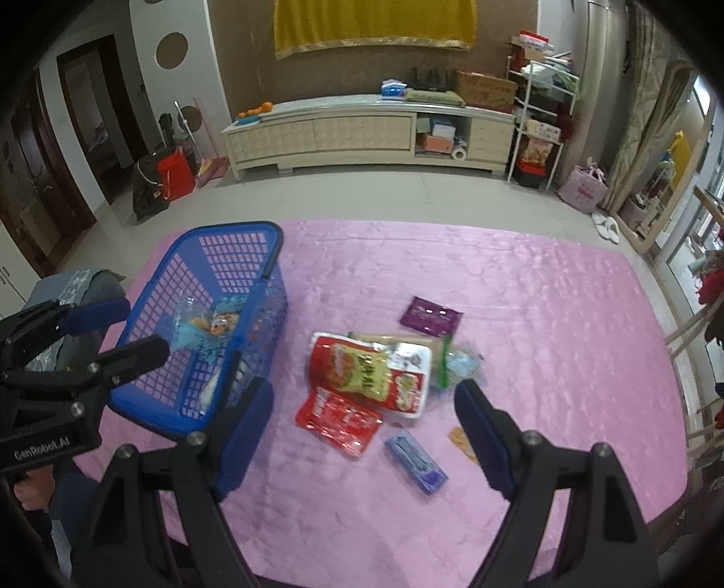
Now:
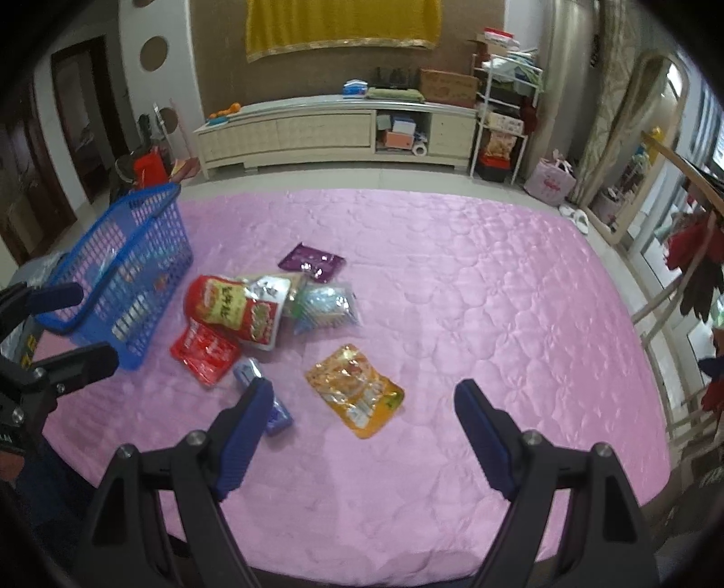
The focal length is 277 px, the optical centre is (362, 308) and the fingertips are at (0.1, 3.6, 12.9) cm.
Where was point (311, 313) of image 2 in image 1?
[452, 380]
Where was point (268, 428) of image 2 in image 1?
[428, 488]
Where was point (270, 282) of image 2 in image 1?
[411, 352]
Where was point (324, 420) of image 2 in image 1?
[473, 475]
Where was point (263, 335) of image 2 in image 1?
[411, 405]
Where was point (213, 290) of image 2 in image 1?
[345, 358]
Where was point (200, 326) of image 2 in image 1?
[331, 395]
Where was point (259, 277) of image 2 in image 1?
[395, 343]
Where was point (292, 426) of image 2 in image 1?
[447, 484]
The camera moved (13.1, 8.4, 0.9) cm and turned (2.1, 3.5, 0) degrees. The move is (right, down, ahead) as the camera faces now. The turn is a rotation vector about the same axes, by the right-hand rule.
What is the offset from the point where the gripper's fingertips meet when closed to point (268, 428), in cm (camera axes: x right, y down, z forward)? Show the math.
Match in image 1: (428, 488)
Lens distortion: too large to triangulate
Depth by eye: about 21.0 cm
Right of the camera: about -8.0 cm
Down from the camera: about 10.3 cm
Offset = (right, down, depth) - fingertips = (-8.0, 10.3, 21.0) - (0.1, 3.6, 12.9) = (-8.1, 6.7, 8.1) cm
Is that point where the fingertips would close? no
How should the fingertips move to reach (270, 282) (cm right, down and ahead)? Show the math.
Match in image 1: (411, 352)
Lens distortion: small
With the camera's turn undone = (411, 352) rotated by (-2.1, -3.5, 0) degrees = (394, 362)
Disparity in x = 394 - 270 = 124 px
Pixels from centre = 394 - 362 = 32 px
Depth = (focal length * move right - pixels from centre * move ahead) / disparity = (277 * 13.1 - 32 * 0.9) / 124 = (3628.7 - 28.8) / 124 = 3599.9 / 124 = 29.0 cm
Right of the camera: about -10.1 cm
Down from the camera: about -2.7 cm
Offset = (right, down, depth) - fingertips = (-10.1, -2.7, 29.0) - (0.1, 3.6, 12.9) = (-10.2, -6.3, 16.1) cm
Is that point where the fingertips would close? no
